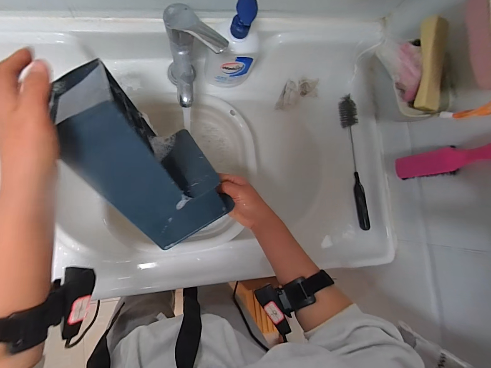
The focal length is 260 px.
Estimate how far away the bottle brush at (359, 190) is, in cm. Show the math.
Opposite edges: (345, 95), (363, 230)
Physical size parallel to the image plane ≈ 29.5 cm
Size in pixels = √((363 - 345)² + (230 - 95)²) = 136 px
Depth = focal length × physical size / size in pixels = 260 × 29.5 / 136 = 56.4 cm
